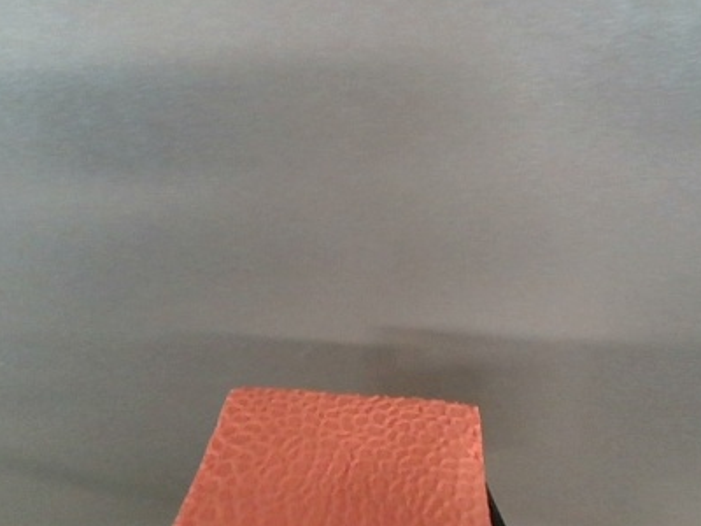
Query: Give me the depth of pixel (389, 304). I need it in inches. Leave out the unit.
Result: 8.0
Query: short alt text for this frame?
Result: Orange textured pad against a plain grey surface
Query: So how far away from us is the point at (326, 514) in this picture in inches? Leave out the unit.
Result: 5.0
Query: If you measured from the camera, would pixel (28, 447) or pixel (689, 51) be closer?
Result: pixel (689, 51)
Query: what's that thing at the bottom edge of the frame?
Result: It's an orange piece with a pebbled, leather-like texture, possibly a gripper fingertip pad.
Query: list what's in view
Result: orange bumpy-textured piece, grey surface, faint shadows
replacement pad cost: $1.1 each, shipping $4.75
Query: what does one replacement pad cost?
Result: $1.1
